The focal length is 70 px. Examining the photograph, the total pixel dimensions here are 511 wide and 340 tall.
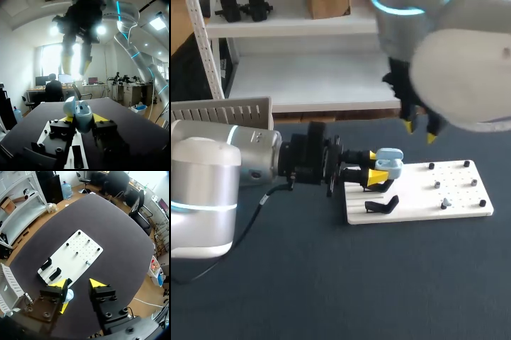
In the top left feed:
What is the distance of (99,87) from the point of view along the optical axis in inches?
108.70

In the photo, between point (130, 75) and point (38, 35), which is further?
point (130, 75)

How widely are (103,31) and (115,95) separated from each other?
229.4 cm

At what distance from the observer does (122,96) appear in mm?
1981

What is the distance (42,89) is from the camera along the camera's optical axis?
2041 millimetres

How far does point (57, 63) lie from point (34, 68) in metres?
1.03

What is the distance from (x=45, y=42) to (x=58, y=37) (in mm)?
611

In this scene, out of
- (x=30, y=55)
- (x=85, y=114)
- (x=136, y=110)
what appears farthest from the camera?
(x=30, y=55)

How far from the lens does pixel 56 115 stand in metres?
0.39

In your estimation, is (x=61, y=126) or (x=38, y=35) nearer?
(x=61, y=126)

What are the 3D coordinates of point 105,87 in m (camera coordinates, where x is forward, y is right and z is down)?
(2.793, 0.797, 0.127)

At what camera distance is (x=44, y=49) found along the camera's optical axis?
2.60m

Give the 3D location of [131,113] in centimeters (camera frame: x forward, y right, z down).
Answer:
(34.7, 28.0, 16.7)

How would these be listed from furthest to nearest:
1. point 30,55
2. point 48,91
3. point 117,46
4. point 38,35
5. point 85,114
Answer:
point 117,46, point 30,55, point 38,35, point 48,91, point 85,114

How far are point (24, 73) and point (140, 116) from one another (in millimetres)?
2899

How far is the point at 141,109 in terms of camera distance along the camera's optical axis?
3.956 feet

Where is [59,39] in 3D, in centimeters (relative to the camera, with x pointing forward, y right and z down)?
(237.0, -94.8, -174.2)

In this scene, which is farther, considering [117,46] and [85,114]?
[117,46]

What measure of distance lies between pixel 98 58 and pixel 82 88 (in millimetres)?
1420

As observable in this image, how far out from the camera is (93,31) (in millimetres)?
135

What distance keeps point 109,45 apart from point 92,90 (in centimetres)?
223.3

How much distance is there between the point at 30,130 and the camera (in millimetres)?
213

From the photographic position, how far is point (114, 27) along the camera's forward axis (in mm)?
1719
